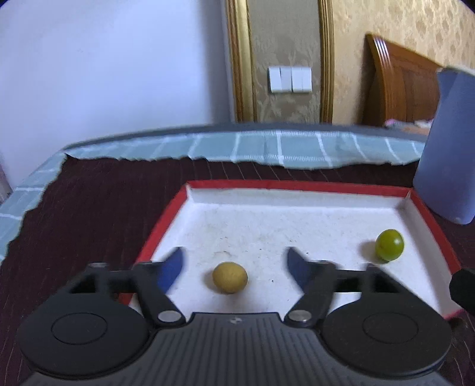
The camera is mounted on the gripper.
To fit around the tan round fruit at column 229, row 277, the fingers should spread 0.03 m.
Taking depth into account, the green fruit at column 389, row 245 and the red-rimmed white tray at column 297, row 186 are 0.13 m apart.
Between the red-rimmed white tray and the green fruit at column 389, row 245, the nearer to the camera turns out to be the green fruit.
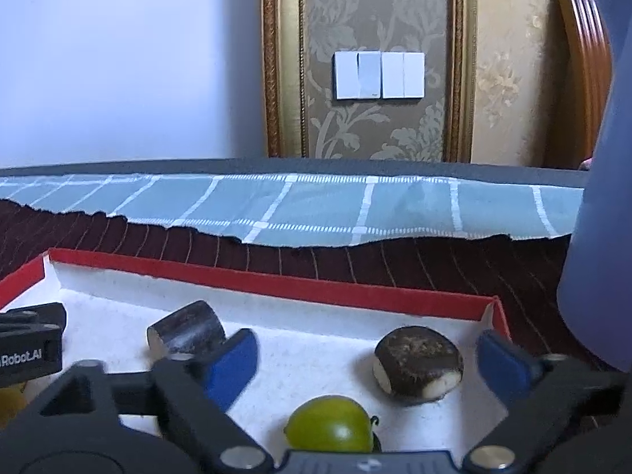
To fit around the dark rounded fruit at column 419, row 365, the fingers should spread 0.04 m.
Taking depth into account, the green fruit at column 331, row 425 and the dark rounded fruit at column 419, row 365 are 0.06 m apart.
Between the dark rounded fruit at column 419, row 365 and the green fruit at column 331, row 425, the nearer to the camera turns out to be the green fruit.
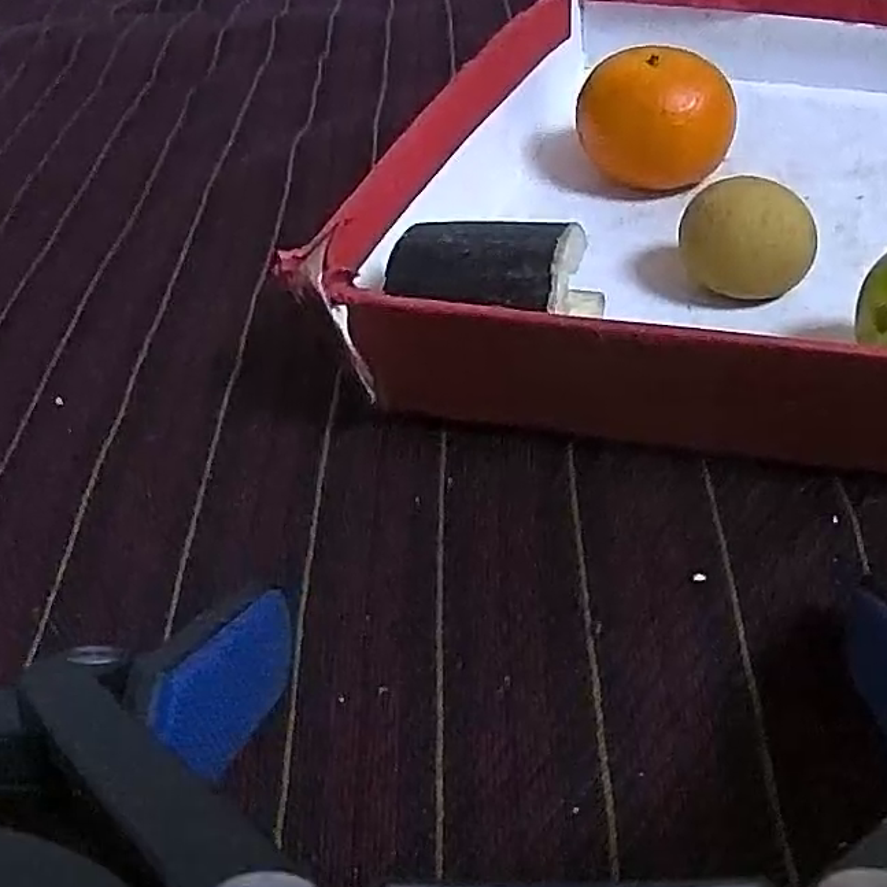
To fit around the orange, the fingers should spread 0.04 m.
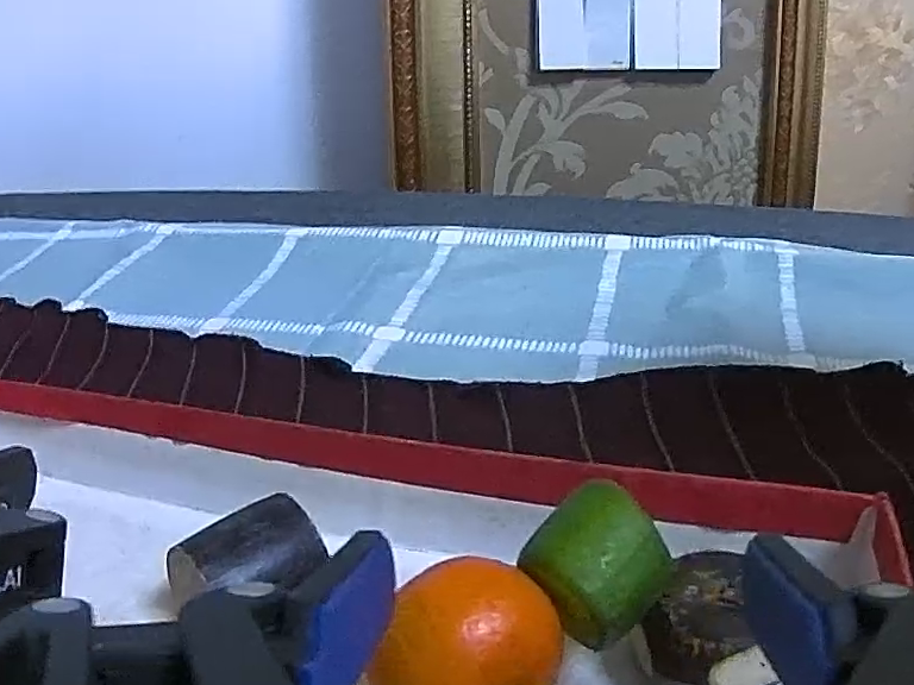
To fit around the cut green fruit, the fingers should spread 0.03 m.
